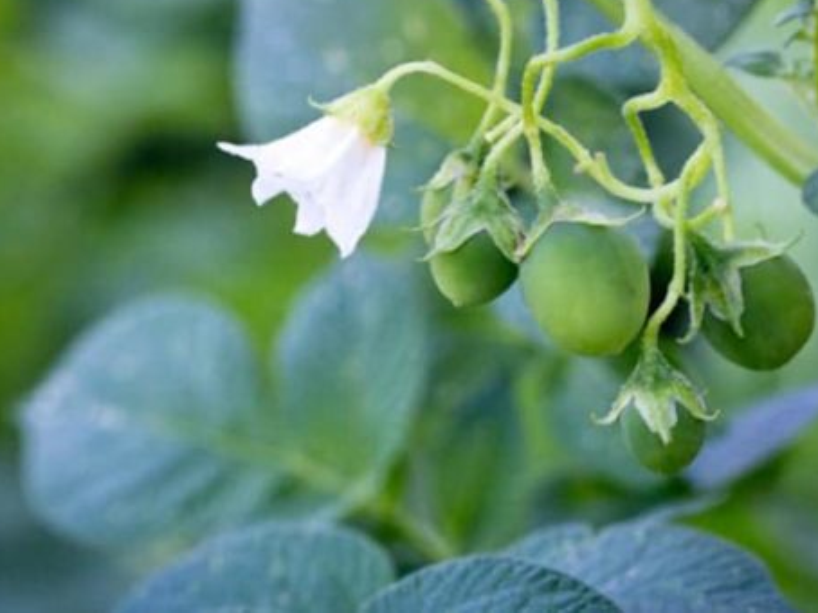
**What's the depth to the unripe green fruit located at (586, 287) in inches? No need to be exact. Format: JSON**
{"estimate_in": 17}

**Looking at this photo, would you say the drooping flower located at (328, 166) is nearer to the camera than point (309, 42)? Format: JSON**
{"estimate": true}

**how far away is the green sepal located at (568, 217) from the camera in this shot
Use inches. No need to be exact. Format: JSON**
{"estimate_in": 17}

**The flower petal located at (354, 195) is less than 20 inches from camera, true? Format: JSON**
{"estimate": true}

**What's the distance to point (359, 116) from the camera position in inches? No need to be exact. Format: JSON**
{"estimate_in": 17}

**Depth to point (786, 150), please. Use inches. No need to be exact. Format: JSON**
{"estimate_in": 18}

